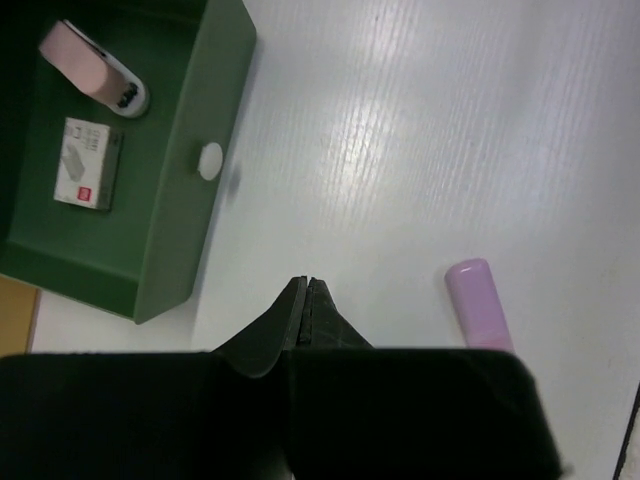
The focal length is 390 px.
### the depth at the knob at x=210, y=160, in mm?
The camera is 217 mm from the knob at x=210, y=160.

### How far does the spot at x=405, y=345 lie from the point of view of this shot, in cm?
About 24.3 cm from the camera.

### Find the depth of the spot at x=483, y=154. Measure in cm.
About 23.3 cm.

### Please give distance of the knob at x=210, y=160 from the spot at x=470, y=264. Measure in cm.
Roughly 15.8 cm.

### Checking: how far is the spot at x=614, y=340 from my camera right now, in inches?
I'd say 8.9 in.

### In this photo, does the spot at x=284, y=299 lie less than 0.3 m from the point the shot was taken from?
yes

